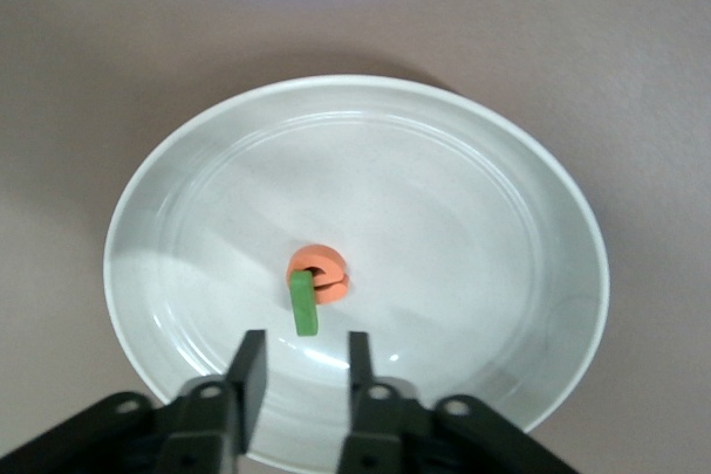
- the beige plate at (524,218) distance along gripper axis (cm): 1.4
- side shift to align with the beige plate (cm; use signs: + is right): 8.1
